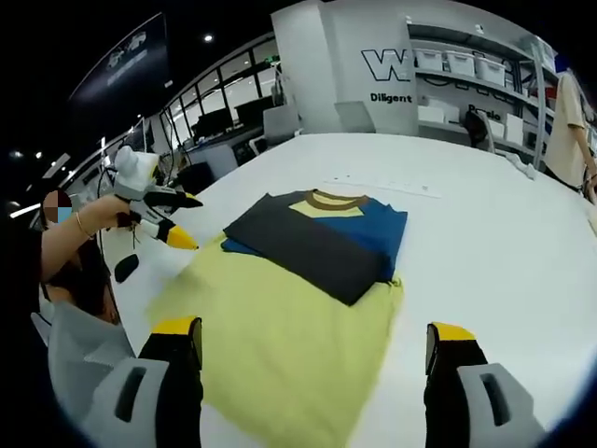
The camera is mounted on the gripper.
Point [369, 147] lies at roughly 702 millimetres from the camera.
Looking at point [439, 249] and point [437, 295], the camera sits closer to point [437, 295].
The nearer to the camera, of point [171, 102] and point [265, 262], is point [265, 262].
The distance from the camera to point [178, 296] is 274 millimetres.
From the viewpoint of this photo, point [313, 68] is 1785 millimetres away.
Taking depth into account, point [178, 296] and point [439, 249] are 439 millimetres apart.
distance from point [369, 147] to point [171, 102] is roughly 6281 millimetres
